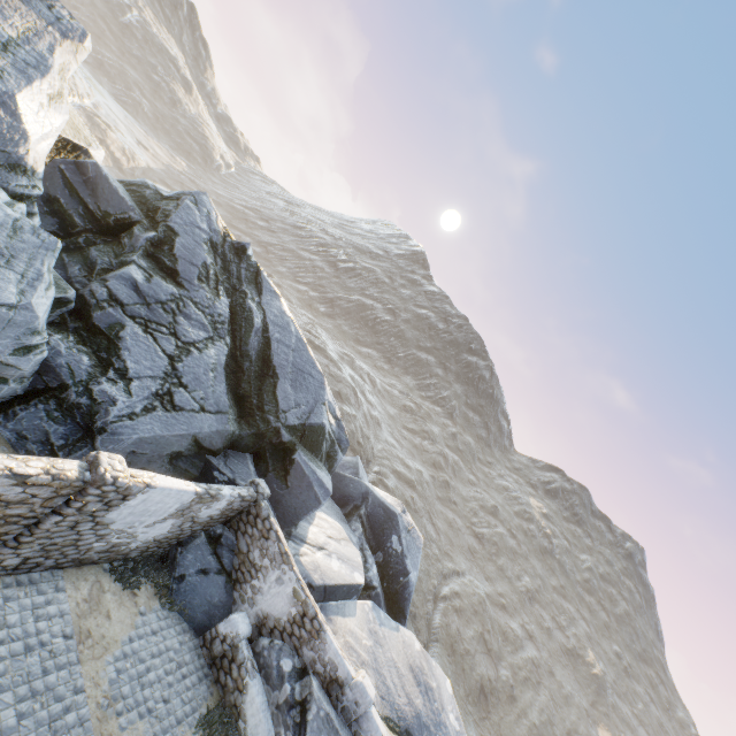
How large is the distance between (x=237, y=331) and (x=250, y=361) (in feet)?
4.43

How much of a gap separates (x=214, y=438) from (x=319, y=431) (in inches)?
218

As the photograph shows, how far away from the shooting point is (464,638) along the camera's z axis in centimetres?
3344

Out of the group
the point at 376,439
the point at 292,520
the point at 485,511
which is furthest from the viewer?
the point at 485,511

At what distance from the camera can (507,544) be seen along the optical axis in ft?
191

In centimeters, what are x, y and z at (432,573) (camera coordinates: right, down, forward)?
(639, 2019, 3619)

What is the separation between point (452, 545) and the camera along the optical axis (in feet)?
149

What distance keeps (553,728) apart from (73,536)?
47725 millimetres

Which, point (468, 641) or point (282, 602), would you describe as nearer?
point (282, 602)

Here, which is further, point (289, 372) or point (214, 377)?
point (289, 372)

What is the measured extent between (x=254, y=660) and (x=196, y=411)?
24.1ft

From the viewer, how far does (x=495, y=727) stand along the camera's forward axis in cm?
2978

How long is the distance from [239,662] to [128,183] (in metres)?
20.4

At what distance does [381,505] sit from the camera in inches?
816

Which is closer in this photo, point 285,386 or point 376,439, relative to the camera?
point 285,386

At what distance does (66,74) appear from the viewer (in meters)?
12.6

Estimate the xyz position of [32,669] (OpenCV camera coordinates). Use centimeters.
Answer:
(-617, 556, 678)

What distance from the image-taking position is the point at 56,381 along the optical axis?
31.7 feet

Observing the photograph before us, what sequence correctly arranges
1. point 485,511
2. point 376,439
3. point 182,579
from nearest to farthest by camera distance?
point 182,579 < point 376,439 < point 485,511

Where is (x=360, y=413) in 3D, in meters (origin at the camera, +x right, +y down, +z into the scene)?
(-0.89, 5.39, 43.66)

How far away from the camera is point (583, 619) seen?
6281 centimetres

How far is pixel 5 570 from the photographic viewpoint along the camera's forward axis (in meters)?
6.95

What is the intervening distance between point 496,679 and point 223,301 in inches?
1596
